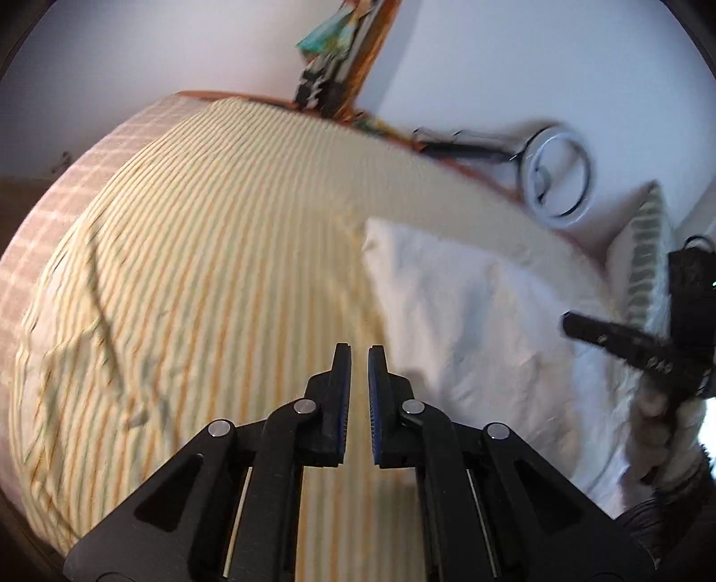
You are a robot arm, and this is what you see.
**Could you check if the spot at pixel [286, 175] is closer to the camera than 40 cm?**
Yes.

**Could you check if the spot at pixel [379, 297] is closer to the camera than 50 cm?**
Yes.

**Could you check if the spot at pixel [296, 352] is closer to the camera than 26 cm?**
Yes.

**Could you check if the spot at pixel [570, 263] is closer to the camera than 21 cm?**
No.

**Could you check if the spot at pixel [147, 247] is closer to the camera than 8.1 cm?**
No.

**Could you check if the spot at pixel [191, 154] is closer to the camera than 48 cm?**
Yes.

